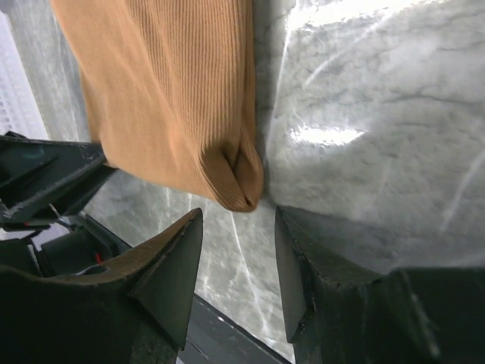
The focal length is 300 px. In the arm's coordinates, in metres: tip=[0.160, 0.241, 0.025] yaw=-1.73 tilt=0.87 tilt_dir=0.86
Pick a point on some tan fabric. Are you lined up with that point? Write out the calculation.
Tan fabric: pixel (167, 64)
Spot straight below the gripper: (245, 213)
Offset right in the picture: about -0.032 m
Offset up in the picture: about 0.070 m
Picture right, in the arm's axes = (cos(yaw), sin(yaw)) = (cos(-1.73), sin(-1.73)) = (-0.159, -0.987)
Picture up, in the arm's axes = (-sin(yaw), cos(yaw)) = (0.987, -0.159)
Move = offset right * picture right + offset up * picture up = -0.032 * (-0.159, -0.987) + 0.070 * (0.987, -0.159) = (0.074, 0.020) m
New position = tip + move = (0.160, 0.241) + (0.074, 0.020) = (0.234, 0.261) m
Distance to move = sqrt(0.074^2 + 0.020^2) = 0.077 m
Lined up (within 0.02 m)? 0.077 >= 0.02, so no
